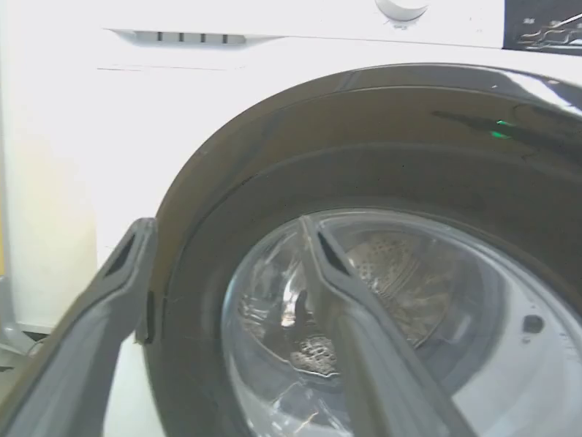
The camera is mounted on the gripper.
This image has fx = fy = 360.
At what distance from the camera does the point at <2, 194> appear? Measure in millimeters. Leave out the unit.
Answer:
826
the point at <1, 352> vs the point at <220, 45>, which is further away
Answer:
point at <1, 352>
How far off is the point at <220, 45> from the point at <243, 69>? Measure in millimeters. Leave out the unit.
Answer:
32
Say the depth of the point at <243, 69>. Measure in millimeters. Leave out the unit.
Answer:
340
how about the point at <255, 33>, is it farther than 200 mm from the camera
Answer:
yes
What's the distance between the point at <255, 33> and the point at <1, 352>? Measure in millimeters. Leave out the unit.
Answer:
1099
